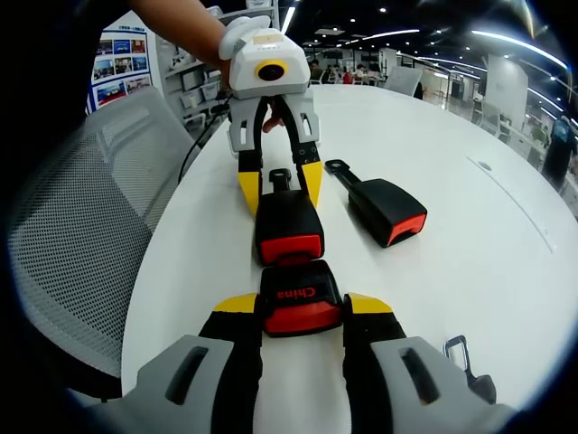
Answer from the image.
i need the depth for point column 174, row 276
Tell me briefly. Roughly 149 millimetres.
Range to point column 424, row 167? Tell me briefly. 264 millimetres from the camera.
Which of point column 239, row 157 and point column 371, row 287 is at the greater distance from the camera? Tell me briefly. It's point column 239, row 157.
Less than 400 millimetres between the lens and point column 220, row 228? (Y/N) Y.
